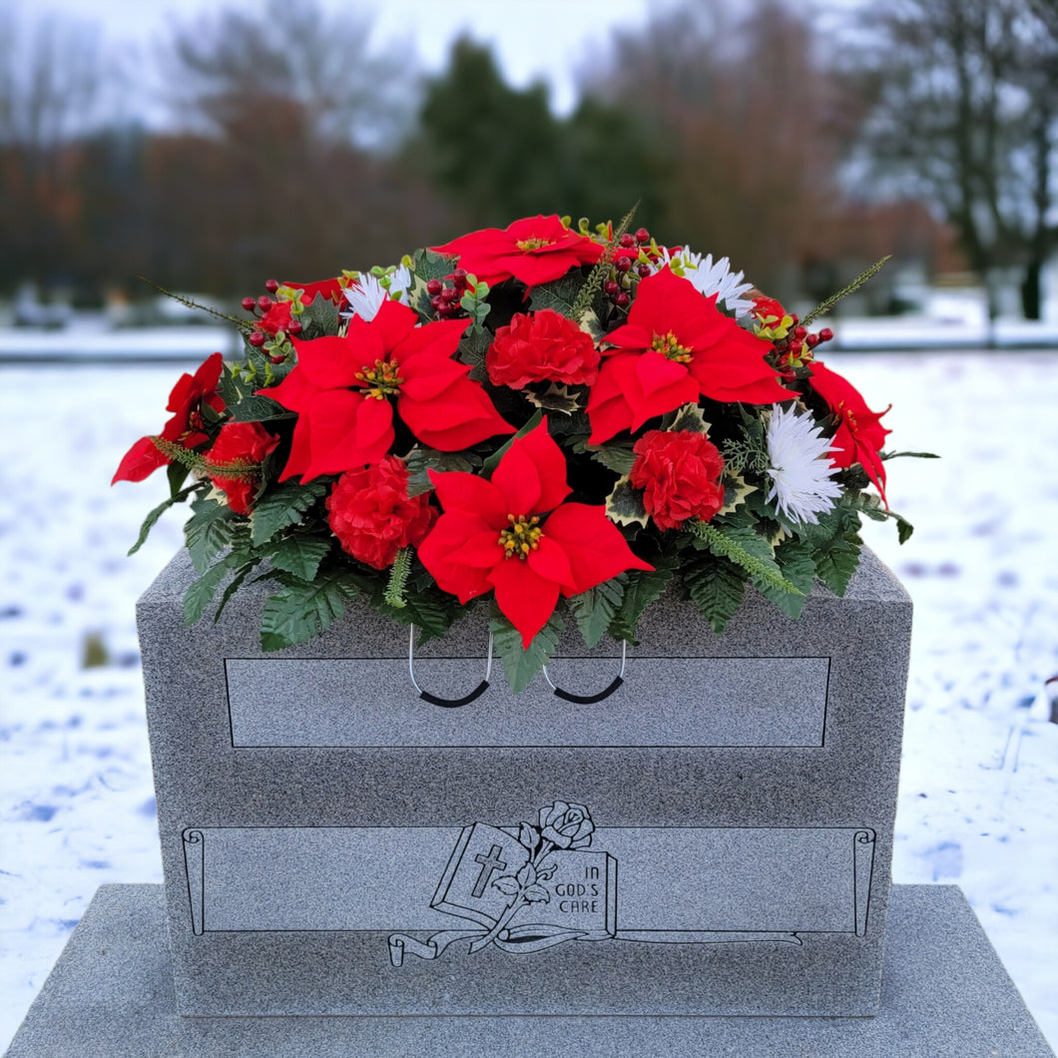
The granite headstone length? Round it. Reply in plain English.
It's 0.6m long.
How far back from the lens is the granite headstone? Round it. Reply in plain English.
1.3m, roughly.
